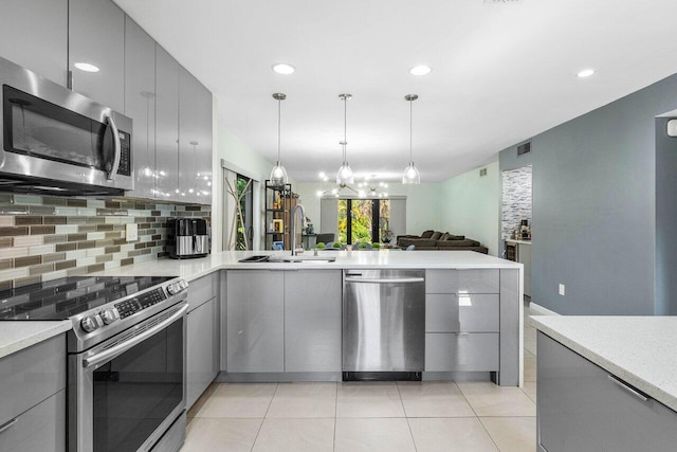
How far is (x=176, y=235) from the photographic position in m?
2.74

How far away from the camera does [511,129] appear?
4586 millimetres

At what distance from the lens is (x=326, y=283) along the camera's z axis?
2.61 meters

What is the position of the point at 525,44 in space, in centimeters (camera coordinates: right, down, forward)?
(118, -114, 230)

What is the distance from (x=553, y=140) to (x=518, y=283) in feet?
9.23

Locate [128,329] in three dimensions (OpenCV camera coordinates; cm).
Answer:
(-82, 41, 143)

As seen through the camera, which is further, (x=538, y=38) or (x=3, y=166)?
(x=538, y=38)

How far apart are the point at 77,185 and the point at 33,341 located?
78cm

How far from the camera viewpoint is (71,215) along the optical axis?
192 cm

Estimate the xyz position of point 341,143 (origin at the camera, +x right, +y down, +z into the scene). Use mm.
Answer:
(38, -1181, 5223)

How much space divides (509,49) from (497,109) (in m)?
1.42

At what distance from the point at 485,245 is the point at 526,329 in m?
3.82

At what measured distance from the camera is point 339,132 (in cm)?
463

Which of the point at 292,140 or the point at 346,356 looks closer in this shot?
the point at 346,356

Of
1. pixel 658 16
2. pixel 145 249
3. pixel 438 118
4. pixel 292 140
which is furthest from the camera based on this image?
pixel 292 140

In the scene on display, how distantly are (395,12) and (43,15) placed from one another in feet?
5.14

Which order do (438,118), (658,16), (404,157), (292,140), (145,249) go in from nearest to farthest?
(658,16), (145,249), (438,118), (292,140), (404,157)

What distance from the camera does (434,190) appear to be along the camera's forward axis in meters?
11.0

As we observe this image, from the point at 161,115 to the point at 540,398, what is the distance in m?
2.43

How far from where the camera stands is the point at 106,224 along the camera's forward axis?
2203 millimetres

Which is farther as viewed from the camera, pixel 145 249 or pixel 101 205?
pixel 145 249

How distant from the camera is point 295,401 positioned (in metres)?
2.41

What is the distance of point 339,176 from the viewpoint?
3.45m
